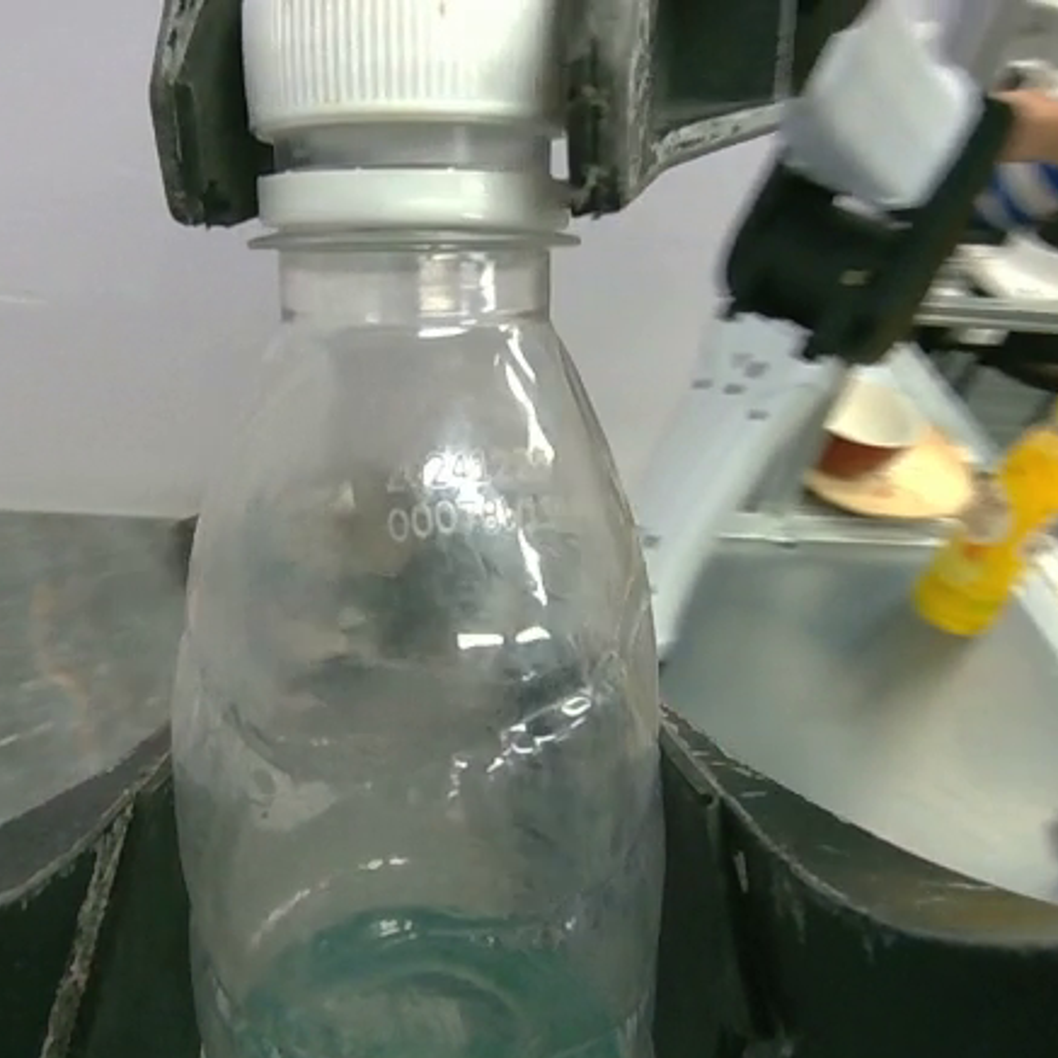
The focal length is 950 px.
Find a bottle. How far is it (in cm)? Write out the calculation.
Location: (1042, 478)
Edge pixels: (981, 480), (1050, 529)
Span in pixels = √((1050 - 981)² + (529 - 480)²) = 85 px
Physical span ≈ 6.2 cm
Distance from the camera = focal length · physical span / span in pixels = 950 · 6.2 / 85 = 69.3 cm
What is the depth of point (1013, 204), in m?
1.286
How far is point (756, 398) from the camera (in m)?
0.476
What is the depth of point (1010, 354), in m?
1.439
